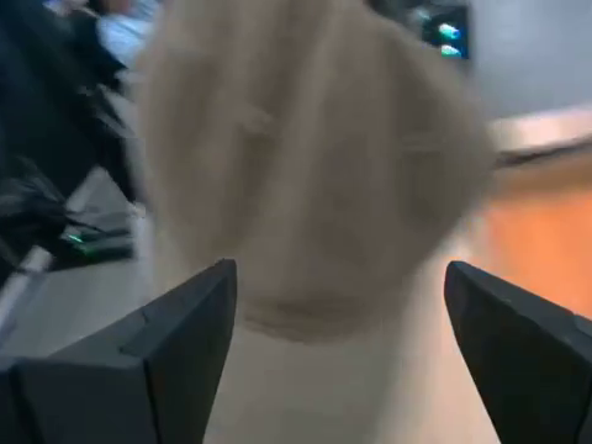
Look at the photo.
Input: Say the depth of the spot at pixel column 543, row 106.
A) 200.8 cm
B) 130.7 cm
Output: A)
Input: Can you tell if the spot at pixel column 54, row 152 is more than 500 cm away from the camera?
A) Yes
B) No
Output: B)
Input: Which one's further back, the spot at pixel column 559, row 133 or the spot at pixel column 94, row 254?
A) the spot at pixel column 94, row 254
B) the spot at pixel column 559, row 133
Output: A)
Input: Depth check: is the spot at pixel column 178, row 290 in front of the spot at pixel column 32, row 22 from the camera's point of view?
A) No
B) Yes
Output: B)
